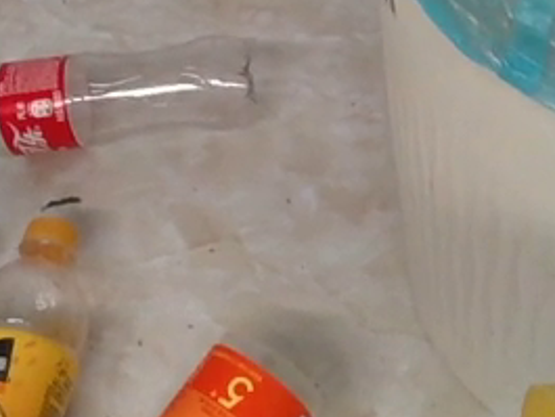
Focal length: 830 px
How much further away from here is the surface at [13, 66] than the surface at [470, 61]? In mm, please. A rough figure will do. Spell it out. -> two hundred ninety-four millimetres
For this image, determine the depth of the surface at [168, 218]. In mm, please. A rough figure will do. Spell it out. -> five hundred nine millimetres
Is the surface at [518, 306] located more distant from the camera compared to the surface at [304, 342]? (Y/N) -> N
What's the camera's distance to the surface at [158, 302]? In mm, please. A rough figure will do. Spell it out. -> four hundred seventy-four millimetres
